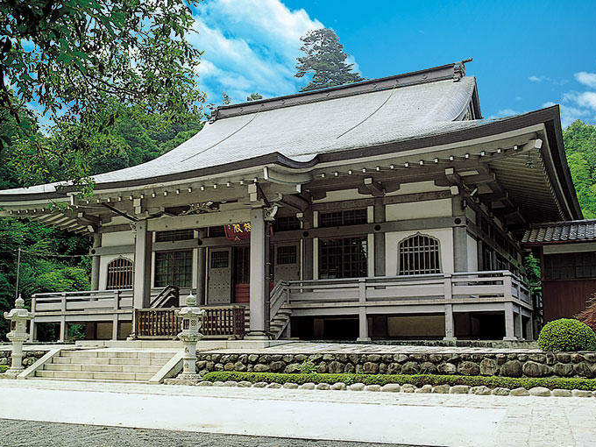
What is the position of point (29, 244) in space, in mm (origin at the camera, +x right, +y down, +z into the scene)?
(-13169, 1009, 30541)

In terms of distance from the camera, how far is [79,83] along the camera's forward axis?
857cm

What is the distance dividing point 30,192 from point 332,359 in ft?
34.9

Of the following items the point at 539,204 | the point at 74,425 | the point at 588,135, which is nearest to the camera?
the point at 74,425

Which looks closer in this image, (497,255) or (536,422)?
(536,422)

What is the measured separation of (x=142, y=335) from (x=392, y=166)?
23.8 ft

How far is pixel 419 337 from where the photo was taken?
16.1 meters

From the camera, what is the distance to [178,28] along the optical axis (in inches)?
300

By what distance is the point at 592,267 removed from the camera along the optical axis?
17.3m

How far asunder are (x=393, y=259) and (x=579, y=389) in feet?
22.9

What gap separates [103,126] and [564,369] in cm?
789

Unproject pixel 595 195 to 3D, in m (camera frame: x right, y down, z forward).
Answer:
(16.23, -1.55, 34.68)

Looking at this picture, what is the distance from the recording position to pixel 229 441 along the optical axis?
562 centimetres

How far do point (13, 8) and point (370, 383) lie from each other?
26.8ft

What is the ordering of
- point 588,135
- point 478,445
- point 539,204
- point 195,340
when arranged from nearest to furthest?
point 478,445, point 195,340, point 539,204, point 588,135

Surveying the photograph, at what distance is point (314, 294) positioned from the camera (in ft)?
52.0

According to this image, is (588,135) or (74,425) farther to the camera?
(588,135)

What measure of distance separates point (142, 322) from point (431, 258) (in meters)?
7.34

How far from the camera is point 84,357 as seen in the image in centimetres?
1398

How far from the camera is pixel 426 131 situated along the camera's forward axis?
15716mm

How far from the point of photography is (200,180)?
586 inches

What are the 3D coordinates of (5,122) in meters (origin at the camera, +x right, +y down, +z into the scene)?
(-3.18, -1.10, 6.78)

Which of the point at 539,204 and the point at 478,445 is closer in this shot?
the point at 478,445
